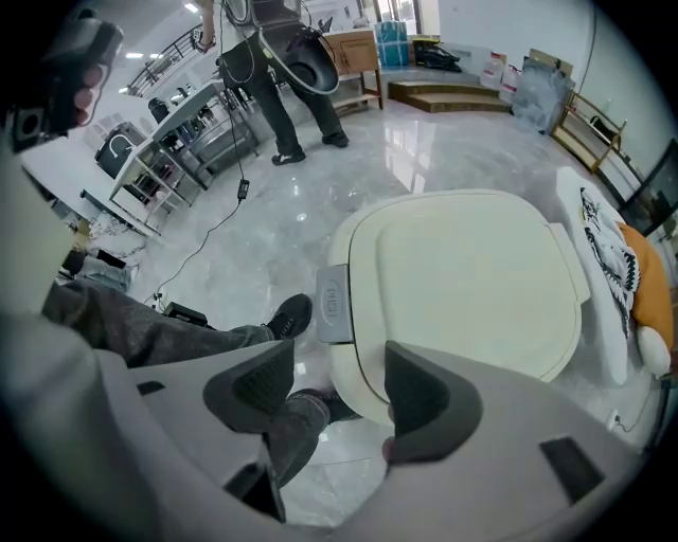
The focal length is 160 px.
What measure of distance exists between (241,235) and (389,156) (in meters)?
0.961

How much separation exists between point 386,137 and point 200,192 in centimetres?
185.2

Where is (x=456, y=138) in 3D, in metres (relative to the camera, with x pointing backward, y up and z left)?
(-0.770, 0.892, -0.788)

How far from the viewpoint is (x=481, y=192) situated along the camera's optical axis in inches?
5.42

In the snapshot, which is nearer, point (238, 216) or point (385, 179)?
point (385, 179)

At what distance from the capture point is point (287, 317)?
0.497 metres

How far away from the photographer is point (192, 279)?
791mm

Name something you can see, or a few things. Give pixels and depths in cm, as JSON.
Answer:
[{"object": "grey latch", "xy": [331, 303], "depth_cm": 12.7}]

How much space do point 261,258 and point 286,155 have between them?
2.578ft

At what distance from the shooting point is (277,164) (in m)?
1.022

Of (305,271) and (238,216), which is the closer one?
(305,271)

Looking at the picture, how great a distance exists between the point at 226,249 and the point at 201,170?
3.945ft

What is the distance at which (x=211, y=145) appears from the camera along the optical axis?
1.170 metres

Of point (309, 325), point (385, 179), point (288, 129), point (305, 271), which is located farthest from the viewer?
point (288, 129)

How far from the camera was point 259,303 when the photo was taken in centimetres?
61.8

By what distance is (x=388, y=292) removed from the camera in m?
0.114

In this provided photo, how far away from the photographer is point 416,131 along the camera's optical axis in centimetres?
86.7

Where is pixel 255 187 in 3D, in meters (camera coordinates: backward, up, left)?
(-0.982, 0.567, 0.588)
